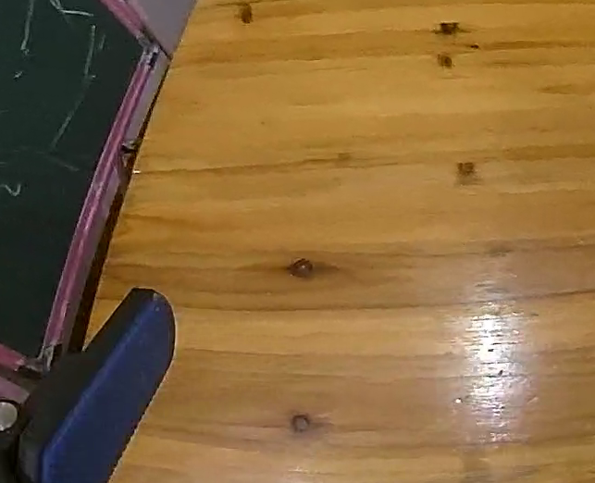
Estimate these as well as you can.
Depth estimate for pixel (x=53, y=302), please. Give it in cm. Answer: 61.3
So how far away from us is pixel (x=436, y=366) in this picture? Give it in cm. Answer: 36.4
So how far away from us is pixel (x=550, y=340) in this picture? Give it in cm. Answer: 35.3
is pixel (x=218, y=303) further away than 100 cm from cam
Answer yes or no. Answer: No.
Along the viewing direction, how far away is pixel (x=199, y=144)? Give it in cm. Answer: 51.0
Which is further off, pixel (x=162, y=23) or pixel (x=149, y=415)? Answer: pixel (x=162, y=23)
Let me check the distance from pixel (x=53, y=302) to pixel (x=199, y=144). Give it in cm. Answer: 27.2
